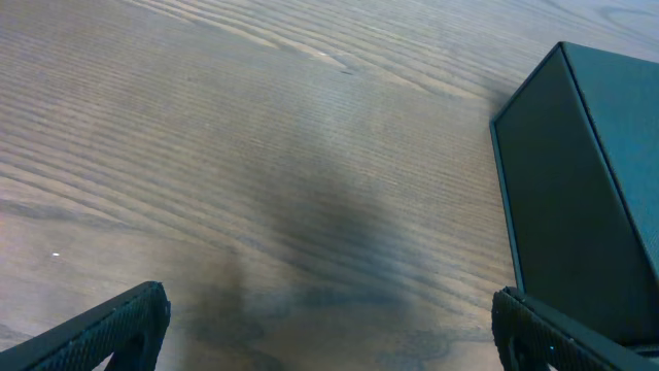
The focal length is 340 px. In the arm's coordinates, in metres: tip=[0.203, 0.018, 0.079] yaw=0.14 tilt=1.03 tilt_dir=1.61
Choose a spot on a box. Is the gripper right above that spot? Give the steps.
Box: at (575, 125)
Where the gripper would land: (300, 345)
Offset right in the image ≈ 0.142 m
Offset up in the image ≈ 0.106 m
Image right, in the arm's axes = (cos(yaw), sin(yaw)) = (cos(0.14), sin(0.14)) = (0.990, 0.140)
Image up, in the arm's axes = (-sin(yaw), cos(yaw)) = (-0.140, 0.990)
Move = offset right × image right + offset up × image up = 0.142 × (0.990, 0.140) + 0.106 × (-0.140, 0.990) = (0.126, 0.125) m
New position = tip + move = (0.203, 0.018) + (0.126, 0.125) = (0.329, 0.143) m
Length of the move = √(0.126² + 0.125²) = 0.177 m
Lined up (within 0.02 m)? 0.177 ≥ 0.02, so no
